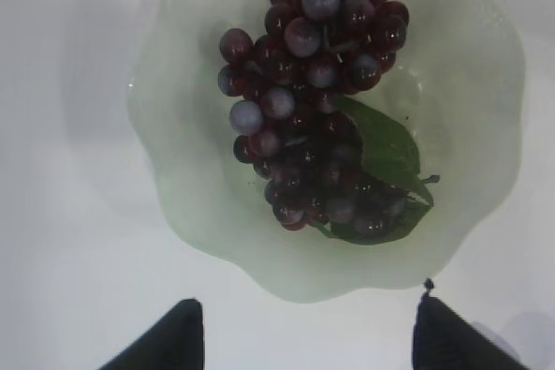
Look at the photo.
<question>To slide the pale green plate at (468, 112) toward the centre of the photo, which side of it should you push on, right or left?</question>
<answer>Right</answer>
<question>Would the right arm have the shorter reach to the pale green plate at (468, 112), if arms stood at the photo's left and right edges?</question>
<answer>Yes</answer>
